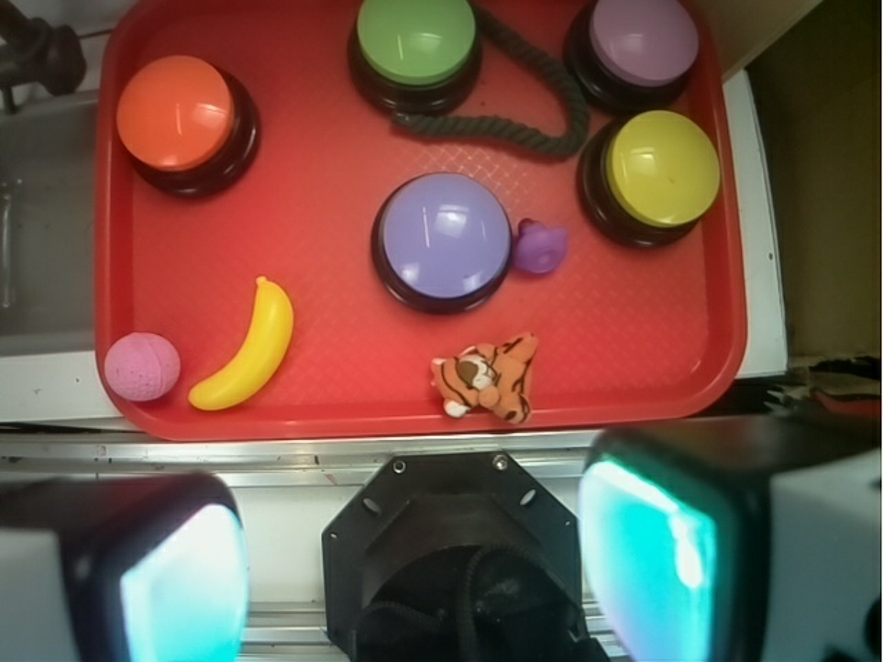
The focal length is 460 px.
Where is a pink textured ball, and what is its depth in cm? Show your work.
Position in the image: (141, 364)
Endpoints: (104, 367), (180, 367)
Apparent size = 180 - 104 = 76 px
Real size ≈ 4.1 cm
Distance = focal length * real size / apparent size = 460 * 4.1 / 76 = 24.8 cm
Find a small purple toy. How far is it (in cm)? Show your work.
Position in the image: (541, 246)
Endpoints: (536, 274), (544, 224)
Apparent size = sqrt((544 - 536)^2 + (274 - 224)^2) = 51 px
Real size ≈ 3.1 cm
Distance = focal length * real size / apparent size = 460 * 3.1 / 51 = 28.0 cm
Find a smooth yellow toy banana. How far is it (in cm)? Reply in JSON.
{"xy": [249, 348], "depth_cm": 26.2}
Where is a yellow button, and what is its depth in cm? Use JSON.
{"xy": [662, 170], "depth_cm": 26.9}
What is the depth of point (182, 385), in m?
0.281
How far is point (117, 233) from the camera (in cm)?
27.2
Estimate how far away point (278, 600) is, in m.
0.281
